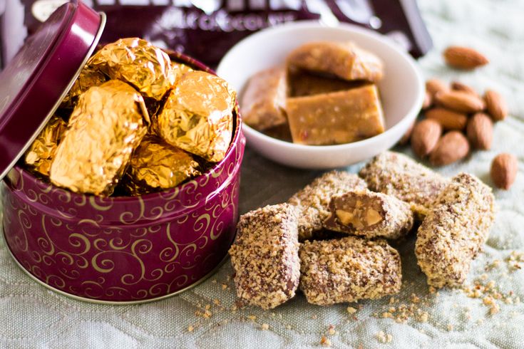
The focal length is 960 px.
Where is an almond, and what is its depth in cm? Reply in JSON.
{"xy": [460, 101], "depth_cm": 44.4}
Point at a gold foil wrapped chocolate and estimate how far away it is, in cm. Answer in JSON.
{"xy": [100, 138], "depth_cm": 32.8}
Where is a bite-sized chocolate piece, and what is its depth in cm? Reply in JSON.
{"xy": [455, 230], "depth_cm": 36.7}
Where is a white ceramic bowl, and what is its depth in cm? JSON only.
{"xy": [389, 87], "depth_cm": 44.1}
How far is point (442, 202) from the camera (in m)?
0.38
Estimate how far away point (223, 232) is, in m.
0.37
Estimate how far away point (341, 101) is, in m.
0.41
